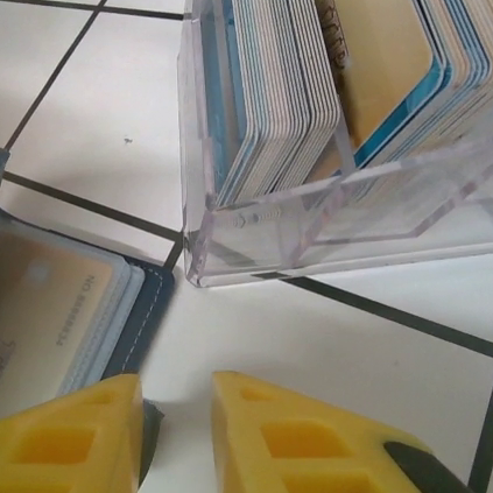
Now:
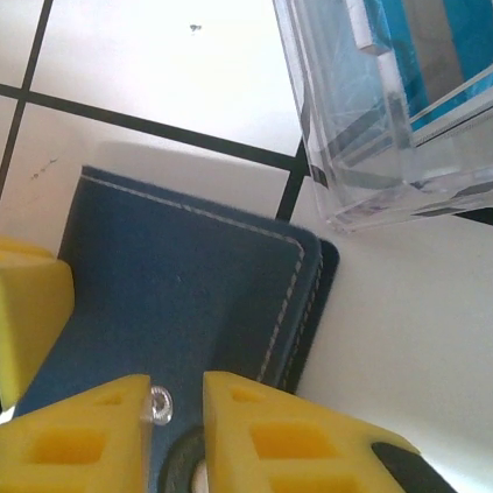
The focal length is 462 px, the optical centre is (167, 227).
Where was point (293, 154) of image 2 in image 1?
[178, 230]
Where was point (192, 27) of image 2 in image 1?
[126, 140]
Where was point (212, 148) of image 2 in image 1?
[123, 221]
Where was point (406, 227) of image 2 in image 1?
[248, 287]
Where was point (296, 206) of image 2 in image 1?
[174, 266]
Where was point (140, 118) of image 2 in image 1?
[76, 195]
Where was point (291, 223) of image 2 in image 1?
[169, 278]
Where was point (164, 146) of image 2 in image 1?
[89, 216]
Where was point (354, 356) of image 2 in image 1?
[200, 385]
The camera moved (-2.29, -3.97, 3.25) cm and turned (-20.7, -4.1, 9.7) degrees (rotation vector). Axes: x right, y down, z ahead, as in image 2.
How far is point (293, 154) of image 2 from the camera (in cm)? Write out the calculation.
Same point in image 1: (178, 230)
Lens distortion: small
With the camera's turn undone = (178, 230) rotated by (20.7, 4.1, -9.7) degrees = (199, 51)
Disparity in y = 51 − 154 = -103 px
Pixels from centre = 51 − 227 = -176 px
Depth = (focal length × move down − pixels from centre × move ahead) ÷ disparity = (462 × (-3.97) − (-176) × 3.25) ÷ (-103) = (-1834.14 − (-572)) ÷ (-103) = -1262.14 ÷ (-103) = 12.3 cm
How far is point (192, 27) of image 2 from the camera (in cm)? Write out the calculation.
Same point in image 1: (126, 140)
Lens distortion: small
With the camera's turn undone = (126, 140) rotated by (20.7, 4.1, -9.7) degrees = (124, -46)
Disparity in y = -46 − 27 = -73 px
Pixels from centre = -46 − 227 = -273 px
Depth = (focal length × move down − pixels from centre × move ahead) ÷ disparity = (462 × (-3.97) − (-273) × 3.25) ÷ (-73) = (-1834.14 − (-887.25)) ÷ (-73) = -946.89 ÷ (-73) = 13.0 cm
